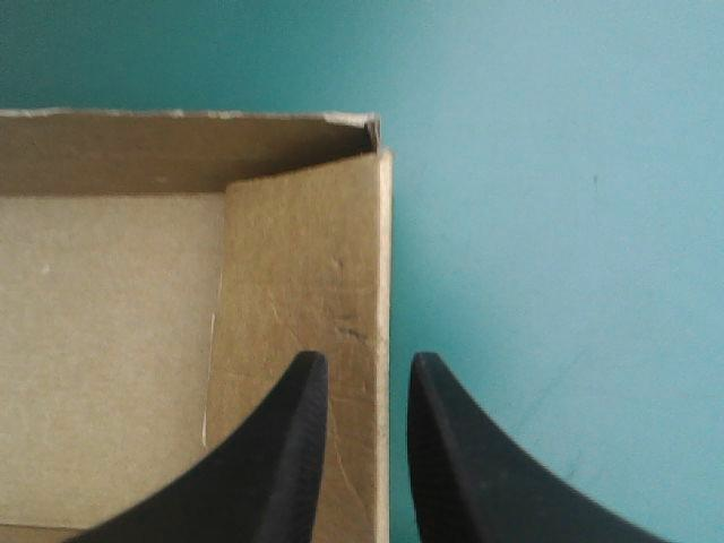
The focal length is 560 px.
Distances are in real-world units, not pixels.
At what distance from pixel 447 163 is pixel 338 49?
8.5cm

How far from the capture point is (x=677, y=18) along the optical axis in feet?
0.93

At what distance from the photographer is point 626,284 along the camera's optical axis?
0.27 meters

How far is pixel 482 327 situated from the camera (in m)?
0.28

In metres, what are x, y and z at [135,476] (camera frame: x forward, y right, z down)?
(0.278, -0.111, 0.114)

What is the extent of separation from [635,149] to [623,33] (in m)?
0.06

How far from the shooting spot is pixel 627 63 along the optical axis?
11.11 inches

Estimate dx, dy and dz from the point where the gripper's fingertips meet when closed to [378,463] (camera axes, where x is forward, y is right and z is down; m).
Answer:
(0.048, 0.004, 0.034)

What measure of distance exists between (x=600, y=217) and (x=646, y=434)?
4.11 inches

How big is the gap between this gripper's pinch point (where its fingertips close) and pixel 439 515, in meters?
0.04

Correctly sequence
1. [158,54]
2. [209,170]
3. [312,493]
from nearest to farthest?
[312,493] → [209,170] → [158,54]

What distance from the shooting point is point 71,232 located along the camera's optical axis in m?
0.29

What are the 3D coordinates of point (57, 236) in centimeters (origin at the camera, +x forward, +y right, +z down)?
(29.6, -15.9, -0.4)

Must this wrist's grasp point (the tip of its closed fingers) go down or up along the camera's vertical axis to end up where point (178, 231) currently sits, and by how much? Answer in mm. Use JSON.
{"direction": "up", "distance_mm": 39}

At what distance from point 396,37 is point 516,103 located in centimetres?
7.2

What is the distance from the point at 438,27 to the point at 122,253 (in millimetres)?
202

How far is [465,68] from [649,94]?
9.1cm

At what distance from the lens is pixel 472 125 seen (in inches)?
11.26

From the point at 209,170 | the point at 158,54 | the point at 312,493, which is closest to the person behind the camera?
the point at 312,493

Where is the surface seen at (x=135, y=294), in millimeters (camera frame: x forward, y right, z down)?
(288, -115, 25)

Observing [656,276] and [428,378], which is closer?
[428,378]

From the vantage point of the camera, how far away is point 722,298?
0.27m

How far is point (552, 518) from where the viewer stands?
0.07 m

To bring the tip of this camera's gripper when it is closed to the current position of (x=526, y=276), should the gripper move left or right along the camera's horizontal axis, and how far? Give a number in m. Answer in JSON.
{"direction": "right", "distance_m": 0.080}

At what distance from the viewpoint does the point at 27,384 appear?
0.29m

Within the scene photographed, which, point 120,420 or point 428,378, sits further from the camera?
point 120,420

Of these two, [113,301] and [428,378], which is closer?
[428,378]
